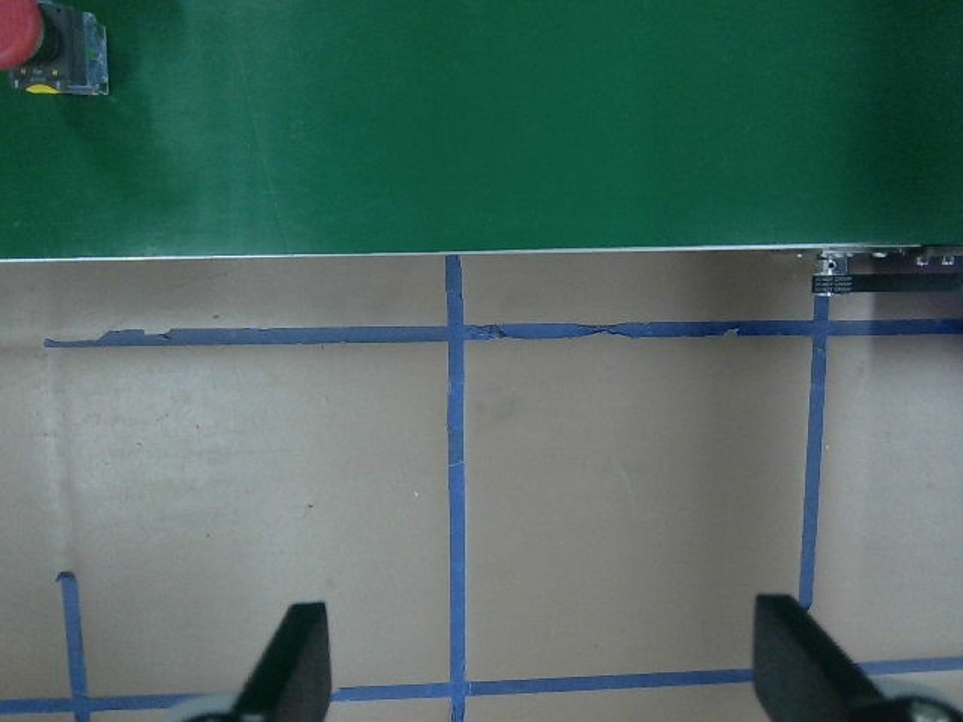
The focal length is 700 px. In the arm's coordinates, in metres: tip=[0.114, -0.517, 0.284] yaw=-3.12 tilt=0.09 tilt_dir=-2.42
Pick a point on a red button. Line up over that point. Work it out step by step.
Red button: pixel (30, 39)
Going straight down, the gripper lands at: (475, 427)
Error right in the image: about -0.192 m
Error up in the image: about 0.193 m
Image right, in the arm's axes = (cos(yaw), sin(yaw)) = (cos(-3.12), sin(-3.12)) = (-1.000, -0.022)
Image up, in the arm's axes = (-sin(yaw), cos(yaw)) = (0.022, -1.000)
Move = error right * image right + error up * image up = -0.192 * (-1.000, -0.022) + 0.193 * (0.022, -1.000) = (0.196, -0.189) m
Target = tip + move = (0.114, -0.517) + (0.196, -0.189) = (0.310, -0.706) m
Distance to move = sqrt(0.196^2 + (-0.189)^2) = 0.272 m
Lined up before the move (within 0.02 m)? 0.272 >= 0.02, so no
